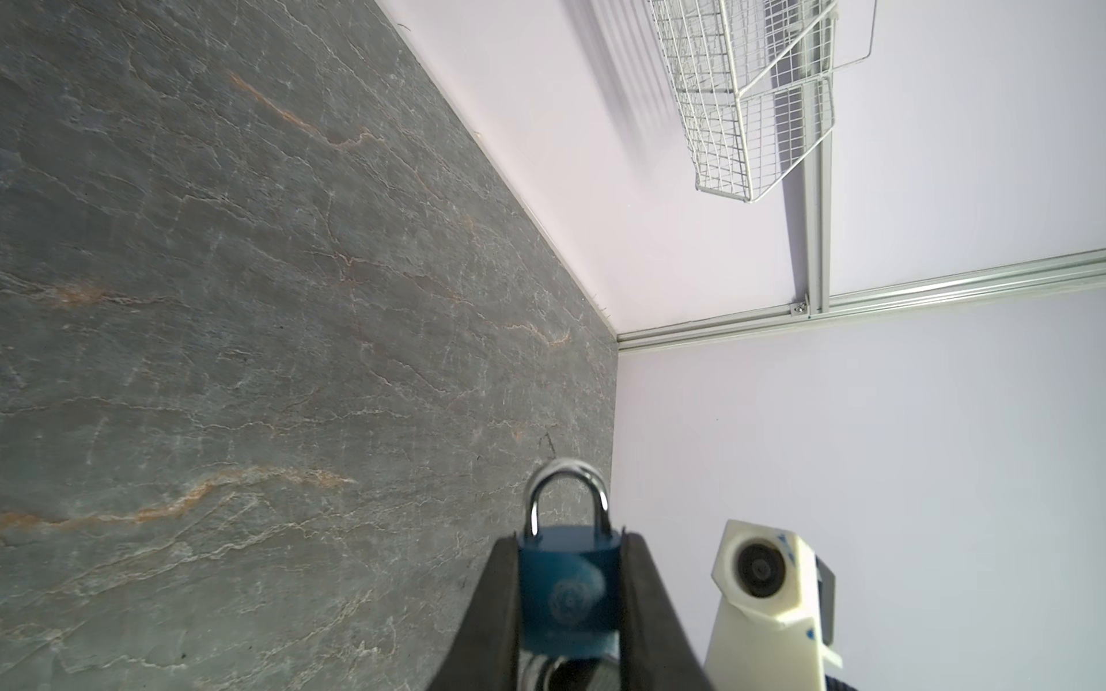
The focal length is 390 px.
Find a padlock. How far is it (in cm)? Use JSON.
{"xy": [566, 555], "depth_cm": 8.3}
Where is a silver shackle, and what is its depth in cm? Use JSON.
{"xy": [562, 466], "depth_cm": 11.2}
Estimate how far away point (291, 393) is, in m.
0.276
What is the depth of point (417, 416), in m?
0.366
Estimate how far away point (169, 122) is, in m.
0.238
